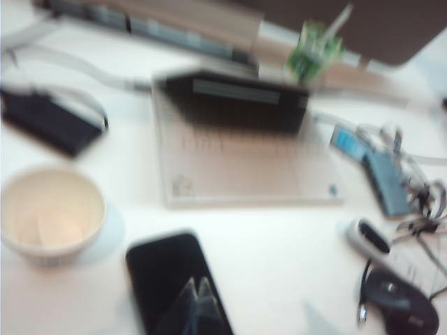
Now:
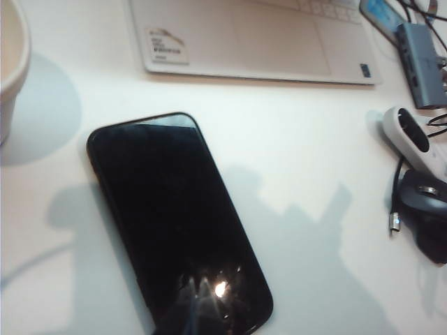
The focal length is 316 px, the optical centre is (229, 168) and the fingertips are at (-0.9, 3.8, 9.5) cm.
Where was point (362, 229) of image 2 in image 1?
[331, 320]
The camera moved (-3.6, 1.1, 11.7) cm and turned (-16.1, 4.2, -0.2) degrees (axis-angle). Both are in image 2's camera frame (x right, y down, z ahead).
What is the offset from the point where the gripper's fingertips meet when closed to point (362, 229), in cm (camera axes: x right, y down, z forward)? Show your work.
Same point in image 1: (331, 320)
Lens distortion: small
With the camera's turn undone = (331, 320) rotated by (16.1, -4.2, 0.2) degrees = (298, 220)
Shift in x = 298 - 362 = -64 px
Pixels from centre = 298 - 229 = 69 px
Depth = (focal length * move right - pixels from centre * move ahead) / shift = (316 * (-3.6) - 69 * 11.7) / (-64) = (-1137.6 - 807.3) / (-64) = -1944.9 / (-64) = 30.4 cm
Right of the camera = (x - centre x) * depth / focal length = (362 - 229) * 30.4 / 316 = 12.8 cm
Down from the camera = (y - centre y) * depth / focal length = (229 - 168) * 30.4 / 316 = 5.9 cm
From the fingertips = (right, down, depth) - fingertips = (12.8, 5.9, 30.4) - (-0.9, 3.8, 9.5) = (13.7, 2.1, 20.9) cm
Between the fingers? no
